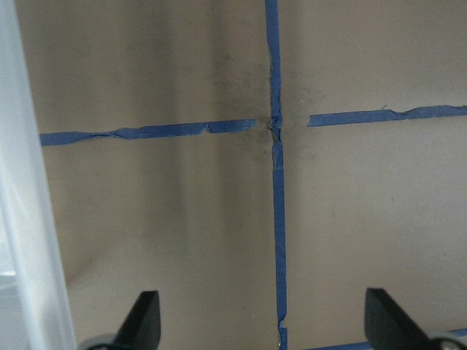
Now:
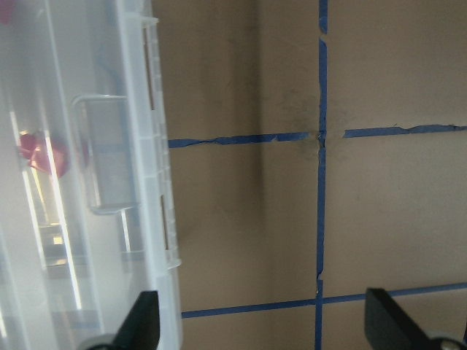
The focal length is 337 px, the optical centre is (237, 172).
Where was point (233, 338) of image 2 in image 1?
out of view
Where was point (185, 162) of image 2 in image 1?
[73, 166]
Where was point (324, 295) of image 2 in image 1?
[290, 348]
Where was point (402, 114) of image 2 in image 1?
[394, 90]
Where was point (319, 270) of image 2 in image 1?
[281, 314]
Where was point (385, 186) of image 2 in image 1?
[372, 196]
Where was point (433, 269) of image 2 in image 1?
[443, 309]
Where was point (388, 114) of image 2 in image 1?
[373, 90]
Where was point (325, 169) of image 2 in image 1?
[282, 173]
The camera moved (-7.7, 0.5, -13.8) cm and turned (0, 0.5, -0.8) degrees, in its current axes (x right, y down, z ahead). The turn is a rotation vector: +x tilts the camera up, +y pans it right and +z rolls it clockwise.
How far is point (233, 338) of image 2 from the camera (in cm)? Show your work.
In image 1: out of view, so can't triangulate
Estimated depth: about 49.1 cm
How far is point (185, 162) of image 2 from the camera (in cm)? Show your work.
In image 1: (73, 166)
Lens distortion: small
Corrected for the turn = (73, 166) rotated by (0, -0.5, 0.8) degrees = (69, 164)
Parallax in x = 69 - 185 = -116 px
Pixels from centre = 69 - 237 = -168 px
Depth = (focal length * move right - pixels from centre * move ahead) / parallax = (337 * (-7.7) - (-168) * (-13.8)) / (-116) = (-2594.9 - 2318.4) / (-116) = -4913.3 / (-116) = 42.4 cm
